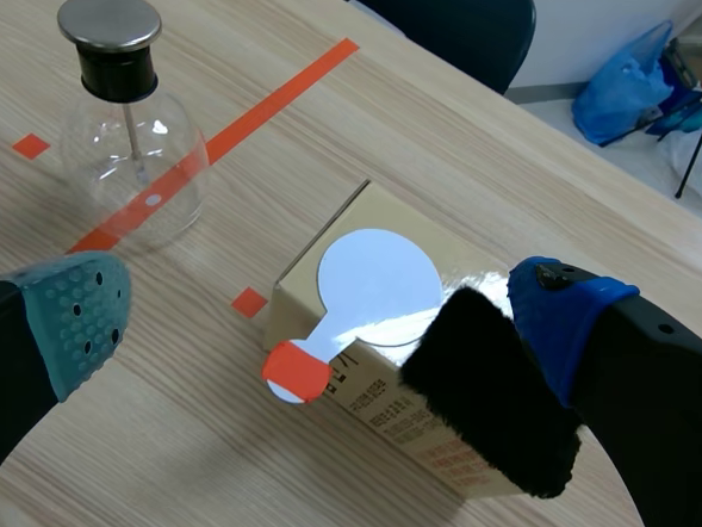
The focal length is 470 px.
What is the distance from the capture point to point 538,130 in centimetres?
51.6

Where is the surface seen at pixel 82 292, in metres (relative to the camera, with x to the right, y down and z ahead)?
(-0.053, 0.006, 0.093)

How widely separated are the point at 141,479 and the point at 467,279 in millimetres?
226

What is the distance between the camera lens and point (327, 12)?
0.55m

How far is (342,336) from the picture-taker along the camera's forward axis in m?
0.24

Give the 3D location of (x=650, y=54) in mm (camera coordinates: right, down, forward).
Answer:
(1039, -727, 1565)

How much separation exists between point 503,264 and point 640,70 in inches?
60.67

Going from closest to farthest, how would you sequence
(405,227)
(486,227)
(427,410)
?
(427,410) → (405,227) → (486,227)

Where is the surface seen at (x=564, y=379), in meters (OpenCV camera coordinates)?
(0.043, 0.023, 0.092)

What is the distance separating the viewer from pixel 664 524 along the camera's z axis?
69 mm

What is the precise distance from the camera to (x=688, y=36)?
5.255 feet

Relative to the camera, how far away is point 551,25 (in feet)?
4.58

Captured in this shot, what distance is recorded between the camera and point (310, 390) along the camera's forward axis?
221mm

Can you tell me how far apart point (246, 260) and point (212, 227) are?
0.04 m

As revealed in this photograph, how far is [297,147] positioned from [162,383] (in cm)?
23.5

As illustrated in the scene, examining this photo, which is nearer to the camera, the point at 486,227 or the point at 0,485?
the point at 0,485

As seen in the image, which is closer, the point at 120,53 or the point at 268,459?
the point at 120,53

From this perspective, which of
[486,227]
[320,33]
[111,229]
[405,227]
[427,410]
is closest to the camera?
[427,410]

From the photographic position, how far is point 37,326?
8.3 centimetres

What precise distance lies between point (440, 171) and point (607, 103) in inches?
59.52

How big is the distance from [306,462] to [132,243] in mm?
202

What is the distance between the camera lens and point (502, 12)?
1.778 feet
